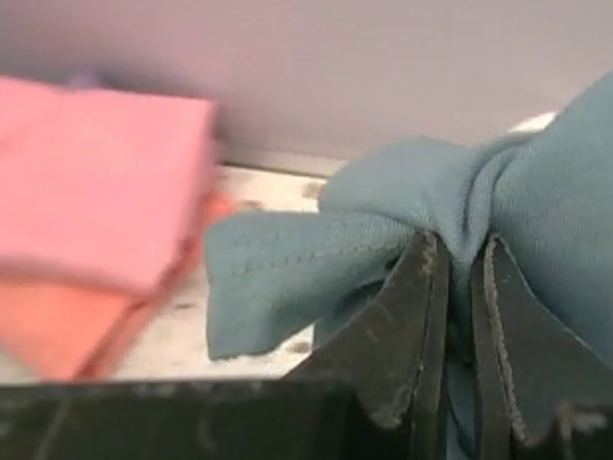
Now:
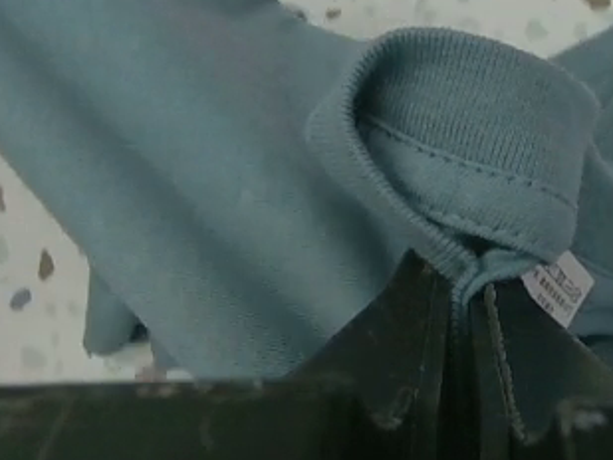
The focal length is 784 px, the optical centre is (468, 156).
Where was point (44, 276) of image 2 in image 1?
out of view
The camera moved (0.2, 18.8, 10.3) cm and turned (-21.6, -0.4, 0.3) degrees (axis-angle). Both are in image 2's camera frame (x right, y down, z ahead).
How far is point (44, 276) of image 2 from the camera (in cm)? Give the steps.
Same point in image 1: out of view, so can't triangulate
Depth by eye ≈ 49.3 cm
